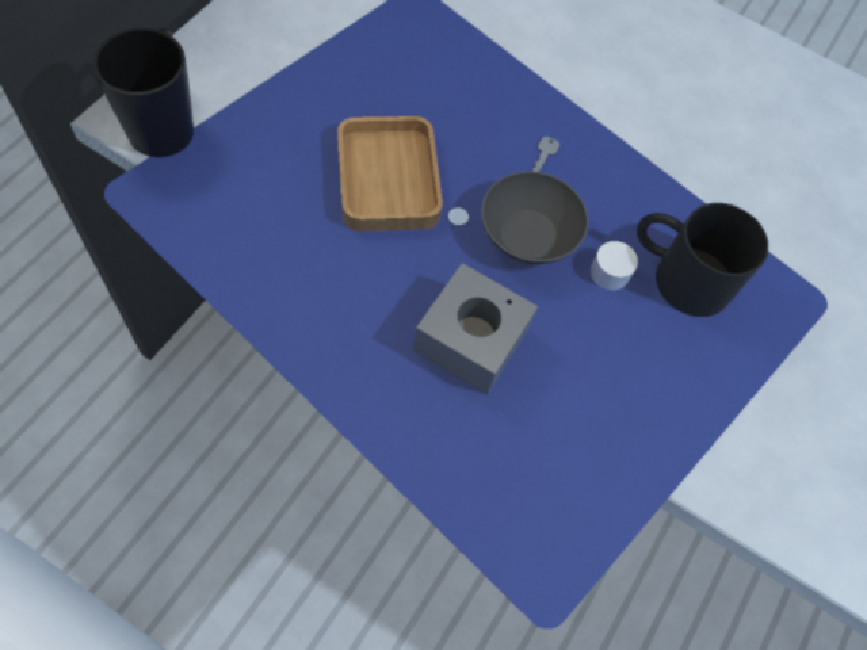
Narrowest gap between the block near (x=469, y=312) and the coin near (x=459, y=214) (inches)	2.8
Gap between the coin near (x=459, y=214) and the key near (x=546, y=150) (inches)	3.5
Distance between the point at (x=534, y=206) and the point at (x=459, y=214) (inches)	3.0
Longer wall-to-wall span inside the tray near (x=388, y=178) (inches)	4.5
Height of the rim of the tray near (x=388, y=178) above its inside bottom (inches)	0.7
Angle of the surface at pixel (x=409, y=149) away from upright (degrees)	90
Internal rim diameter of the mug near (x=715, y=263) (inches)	2.9
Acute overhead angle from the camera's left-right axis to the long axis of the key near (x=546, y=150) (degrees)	63
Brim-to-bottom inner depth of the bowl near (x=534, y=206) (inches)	1.3
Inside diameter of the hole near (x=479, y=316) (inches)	1.6
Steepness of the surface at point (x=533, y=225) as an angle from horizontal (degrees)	0
